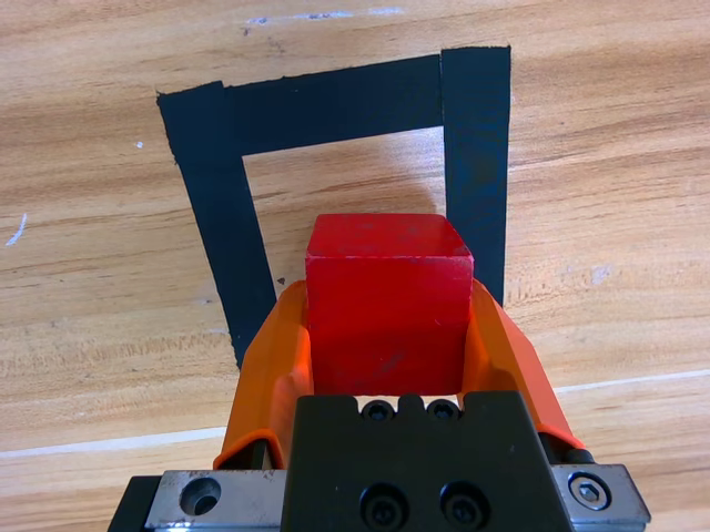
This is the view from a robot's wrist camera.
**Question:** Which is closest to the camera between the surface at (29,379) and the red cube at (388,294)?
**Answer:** the red cube at (388,294)

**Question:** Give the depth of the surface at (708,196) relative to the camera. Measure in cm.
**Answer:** 14.4 centimetres

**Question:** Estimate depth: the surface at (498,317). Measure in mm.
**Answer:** 115 millimetres

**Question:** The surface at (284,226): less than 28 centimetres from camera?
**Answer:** yep

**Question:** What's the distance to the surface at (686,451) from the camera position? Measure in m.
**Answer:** 0.198 metres

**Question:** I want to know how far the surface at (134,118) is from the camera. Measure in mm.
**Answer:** 128 millimetres

